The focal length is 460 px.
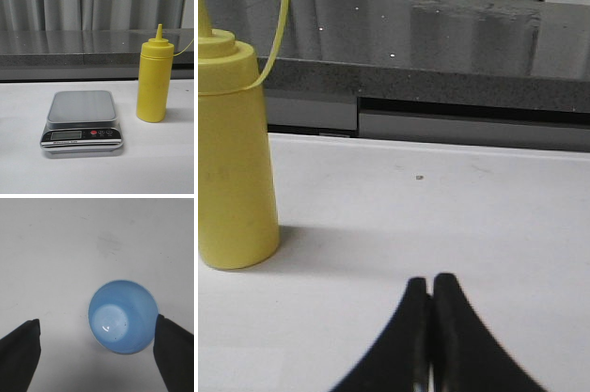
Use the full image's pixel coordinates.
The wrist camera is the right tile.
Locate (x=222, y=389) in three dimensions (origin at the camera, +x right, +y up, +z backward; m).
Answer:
(-0.101, -0.114, -0.288)

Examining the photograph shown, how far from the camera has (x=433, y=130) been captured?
0.587 m

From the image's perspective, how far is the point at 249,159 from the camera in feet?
1.102

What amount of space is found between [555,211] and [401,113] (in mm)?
232

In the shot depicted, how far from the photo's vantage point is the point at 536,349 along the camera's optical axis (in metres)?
0.312

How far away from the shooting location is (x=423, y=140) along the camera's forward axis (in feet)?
1.956

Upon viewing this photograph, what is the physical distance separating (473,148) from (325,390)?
0.368m

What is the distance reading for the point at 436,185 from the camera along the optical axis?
1.637 ft

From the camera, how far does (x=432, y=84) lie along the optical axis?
0.540 m

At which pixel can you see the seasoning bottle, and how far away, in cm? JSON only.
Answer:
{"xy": [219, 148], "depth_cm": 32.1}

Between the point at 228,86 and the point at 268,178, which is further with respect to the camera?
the point at 268,178

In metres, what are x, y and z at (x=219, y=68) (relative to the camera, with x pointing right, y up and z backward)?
(-0.108, 0.080, -0.298)

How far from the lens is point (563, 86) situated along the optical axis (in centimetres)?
52.5

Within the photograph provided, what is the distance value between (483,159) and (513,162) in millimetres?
36

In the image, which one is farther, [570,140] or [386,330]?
[570,140]

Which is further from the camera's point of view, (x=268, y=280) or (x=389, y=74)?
(x=389, y=74)

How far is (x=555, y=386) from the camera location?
28.9cm

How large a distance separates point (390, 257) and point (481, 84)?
25.3 cm
